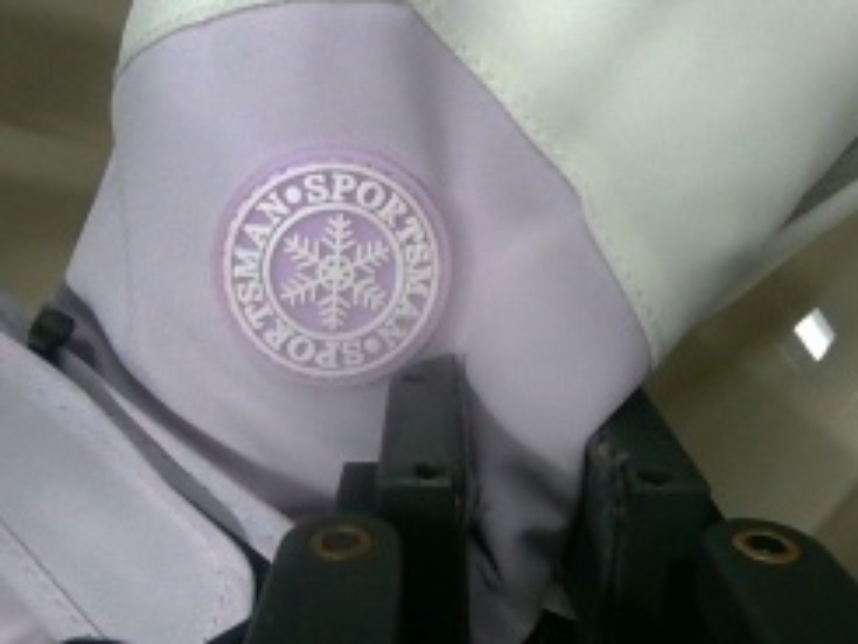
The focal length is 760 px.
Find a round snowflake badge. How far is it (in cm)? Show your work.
Pixel: (334, 271)
Opposite edges: (222, 267), (446, 267)
Span in pixels = 446 - 222 = 224 px
True span ≈ 2.4 cm
Depth = focal length × true span / span in pixels = 760 × 2.4 / 224 = 8.1 cm
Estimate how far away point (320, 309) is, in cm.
8.3
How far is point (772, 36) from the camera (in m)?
0.07
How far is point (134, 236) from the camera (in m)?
0.09
